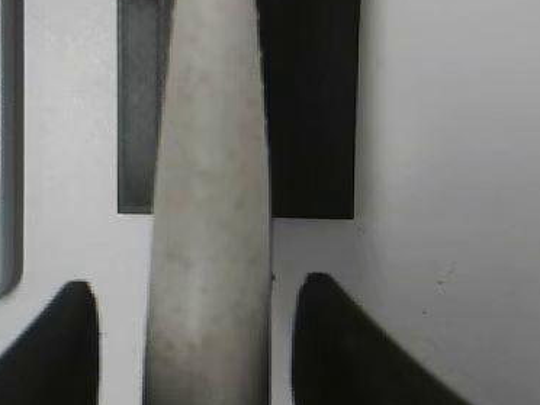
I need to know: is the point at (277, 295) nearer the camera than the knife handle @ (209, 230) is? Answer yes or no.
no

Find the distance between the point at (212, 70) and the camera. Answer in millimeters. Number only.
99

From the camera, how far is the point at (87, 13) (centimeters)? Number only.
22.8

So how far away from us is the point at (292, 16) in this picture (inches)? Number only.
8.8

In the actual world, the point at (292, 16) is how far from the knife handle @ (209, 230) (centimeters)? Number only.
14.2

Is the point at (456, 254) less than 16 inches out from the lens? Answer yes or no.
yes

